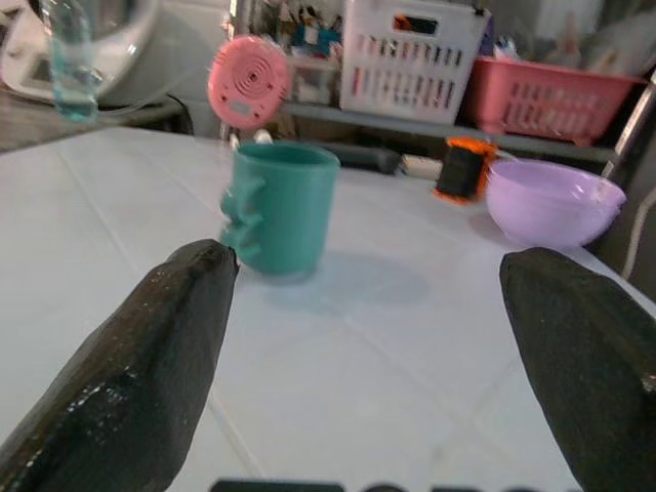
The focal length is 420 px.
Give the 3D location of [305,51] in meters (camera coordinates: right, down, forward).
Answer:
(-0.048, -0.413, 0.900)

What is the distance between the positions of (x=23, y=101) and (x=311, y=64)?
64.0 centimetres

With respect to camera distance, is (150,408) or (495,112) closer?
(150,408)

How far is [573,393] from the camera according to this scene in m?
0.074

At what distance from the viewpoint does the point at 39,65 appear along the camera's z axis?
870 mm

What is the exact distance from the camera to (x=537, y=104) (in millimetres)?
732

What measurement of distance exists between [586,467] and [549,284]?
0.032 metres

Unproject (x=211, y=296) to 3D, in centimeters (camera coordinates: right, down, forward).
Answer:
(-2.4, 1.1, 8.4)

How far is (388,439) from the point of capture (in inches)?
8.20

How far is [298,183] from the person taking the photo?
0.952ft

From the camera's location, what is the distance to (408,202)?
1.895ft

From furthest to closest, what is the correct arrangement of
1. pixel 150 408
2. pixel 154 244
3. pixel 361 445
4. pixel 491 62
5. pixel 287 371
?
pixel 491 62
pixel 154 244
pixel 287 371
pixel 361 445
pixel 150 408

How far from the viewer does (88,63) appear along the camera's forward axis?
76.2cm

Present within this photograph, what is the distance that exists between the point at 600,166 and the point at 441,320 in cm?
67.6

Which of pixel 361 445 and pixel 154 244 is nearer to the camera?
pixel 361 445

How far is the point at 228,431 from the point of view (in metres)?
0.198

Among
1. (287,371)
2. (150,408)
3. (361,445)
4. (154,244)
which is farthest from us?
(154,244)

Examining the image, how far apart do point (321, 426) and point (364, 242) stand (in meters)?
0.241

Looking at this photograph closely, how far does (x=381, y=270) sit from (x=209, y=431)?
219mm

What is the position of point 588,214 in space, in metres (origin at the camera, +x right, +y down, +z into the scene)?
(0.277, -0.028, 0.436)

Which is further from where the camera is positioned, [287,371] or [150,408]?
[287,371]

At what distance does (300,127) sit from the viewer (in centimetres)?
90.3

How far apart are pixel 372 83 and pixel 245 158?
51.3 centimetres
